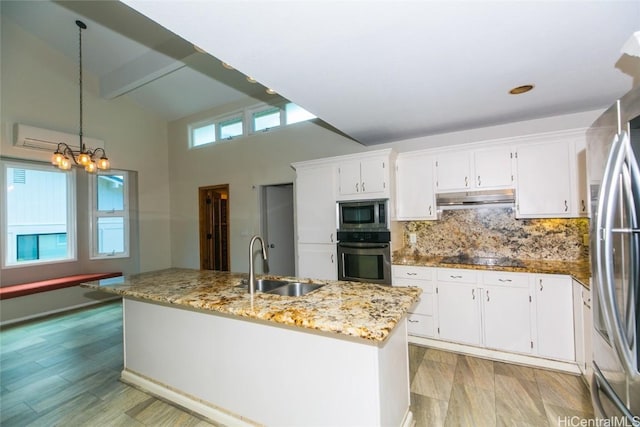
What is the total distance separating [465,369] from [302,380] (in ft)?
5.94

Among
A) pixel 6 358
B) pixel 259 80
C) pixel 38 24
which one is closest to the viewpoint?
pixel 259 80

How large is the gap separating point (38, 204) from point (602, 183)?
272 inches

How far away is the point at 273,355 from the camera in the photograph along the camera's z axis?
1.77 meters

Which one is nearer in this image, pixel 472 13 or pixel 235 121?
pixel 472 13

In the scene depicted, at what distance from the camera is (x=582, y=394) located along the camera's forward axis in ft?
7.17

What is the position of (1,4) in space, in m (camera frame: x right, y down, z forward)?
(-4.56, -2.99, 3.98)

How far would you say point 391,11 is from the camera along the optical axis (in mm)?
1404

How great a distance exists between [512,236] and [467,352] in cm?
141

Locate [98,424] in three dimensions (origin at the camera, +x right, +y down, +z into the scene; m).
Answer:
(-1.62, 1.54, 2.04)

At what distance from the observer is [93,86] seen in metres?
5.05

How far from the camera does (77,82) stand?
191 inches

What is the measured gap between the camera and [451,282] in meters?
2.95

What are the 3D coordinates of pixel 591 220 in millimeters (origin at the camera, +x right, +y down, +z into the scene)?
(1467, 38, 1504)

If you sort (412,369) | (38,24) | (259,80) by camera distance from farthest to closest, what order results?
(38,24)
(412,369)
(259,80)

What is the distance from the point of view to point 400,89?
227cm

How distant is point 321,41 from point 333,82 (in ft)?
1.65

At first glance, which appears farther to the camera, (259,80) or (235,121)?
(235,121)

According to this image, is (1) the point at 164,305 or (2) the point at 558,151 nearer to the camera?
(1) the point at 164,305

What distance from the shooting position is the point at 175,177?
6.18m

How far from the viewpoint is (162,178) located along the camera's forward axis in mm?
6160

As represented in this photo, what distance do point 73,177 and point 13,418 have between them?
165 inches

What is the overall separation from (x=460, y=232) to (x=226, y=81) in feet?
14.4
